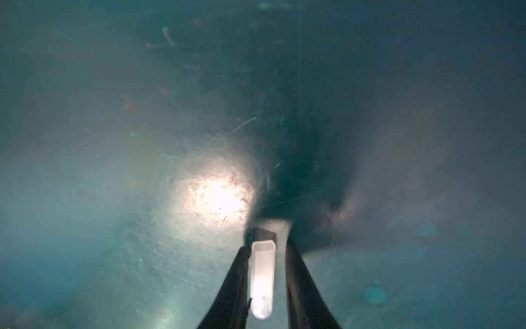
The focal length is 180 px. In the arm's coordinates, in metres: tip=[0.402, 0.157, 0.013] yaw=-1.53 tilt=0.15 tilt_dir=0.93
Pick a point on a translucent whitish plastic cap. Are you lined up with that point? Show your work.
Translucent whitish plastic cap: at (263, 248)
Spot straight below the gripper: (264, 260)
Offset right in the picture ≈ 0.000 m
Offset up in the picture ≈ 0.010 m
Picture right, in the arm's axes = (cos(yaw), sin(yaw)) = (cos(-1.53), sin(-1.53)) = (0.041, -0.999)
Picture up, in the arm's axes = (-sin(yaw), cos(yaw)) = (0.999, 0.041)
Move = offset right · picture right + offset up · picture up = 0.000 · (0.041, -0.999) + 0.010 · (0.999, 0.041) = (0.010, 0.000) m
Goal = tip + move = (0.402, 0.157) + (0.010, 0.000) = (0.412, 0.157) m
Distance to move = √(0.010² + 0.000²) = 0.010 m
Lined up (within 0.02 m)? 0.010 < 0.02, so yes
